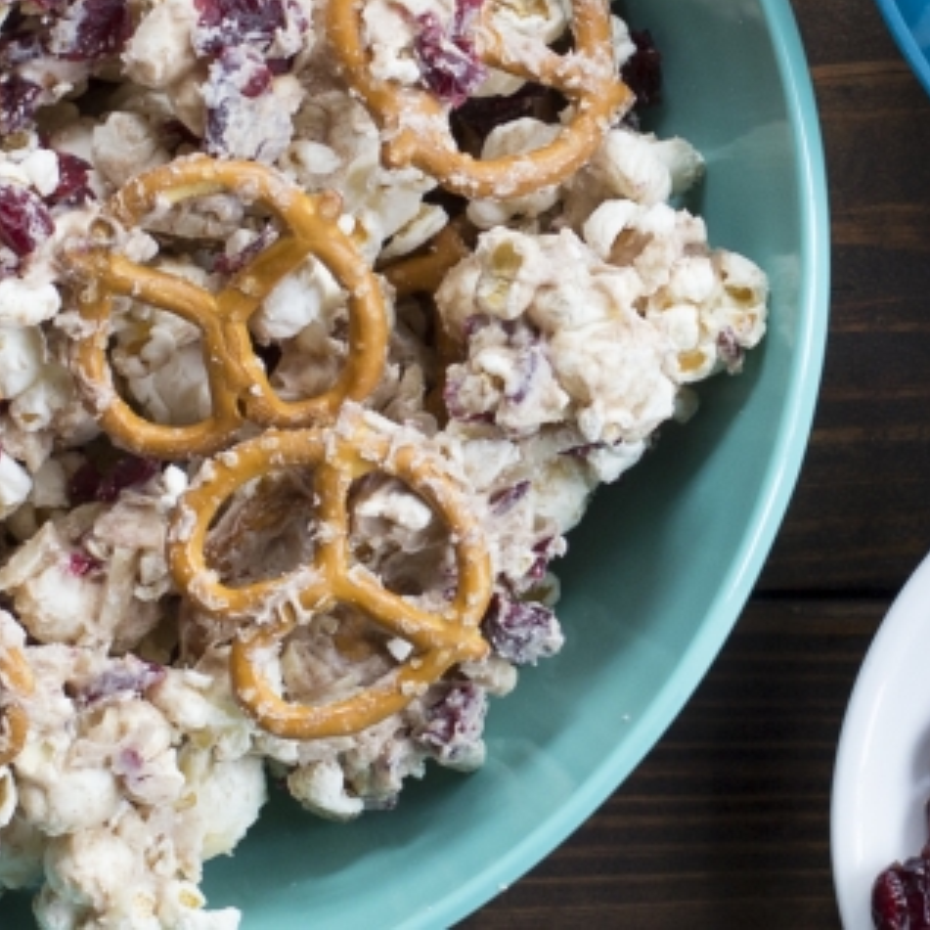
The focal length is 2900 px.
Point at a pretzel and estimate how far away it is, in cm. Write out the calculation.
Location: (332, 573)
Endpoints: (271, 435), (394, 714)
Size in the image = sqrt((394 - 271)^2 + (714 - 435)^2) = 305 px
Actual size: about 4.0 cm
Depth = focal length * actual size / size in the image = 2900 * 4.0 / 305 = 38.0 cm
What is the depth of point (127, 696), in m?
0.391
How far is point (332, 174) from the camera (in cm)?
39.7
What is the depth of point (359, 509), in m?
0.386
